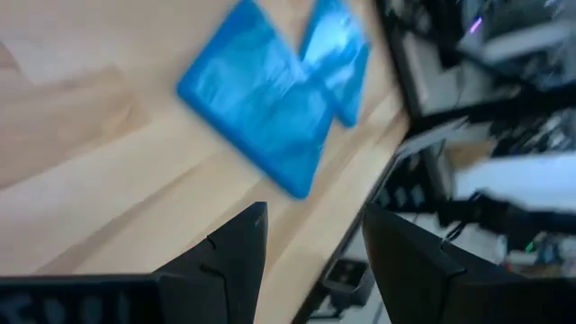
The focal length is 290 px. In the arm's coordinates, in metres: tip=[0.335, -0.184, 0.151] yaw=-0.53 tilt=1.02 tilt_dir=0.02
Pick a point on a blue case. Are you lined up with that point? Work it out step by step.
Blue case: at (247, 86)
Where the gripper would land if it went straight down: (125, 207)
Offset right in the picture ≈ 0.097 m
Offset up in the picture ≈ 0.111 m
Picture right, in the arm's axes = (cos(yaw), sin(yaw)) = (cos(-0.53), sin(-0.53)) = (0.863, -0.506)
Picture up, in the arm's axes = (-sin(yaw), cos(yaw)) = (0.506, 0.863)
Move = offset right × picture right + offset up × picture up = 0.097 × (0.863, -0.506) + 0.111 × (0.506, 0.863) = (0.140, 0.047) m
Target = tip + move = (0.335, -0.184) + (0.140, 0.047) = (0.475, -0.137) m
Distance to move = √(0.140² + 0.047²) = 0.148 m
Lined up (within 0.02 m)? 0.148 ≥ 0.02, so no
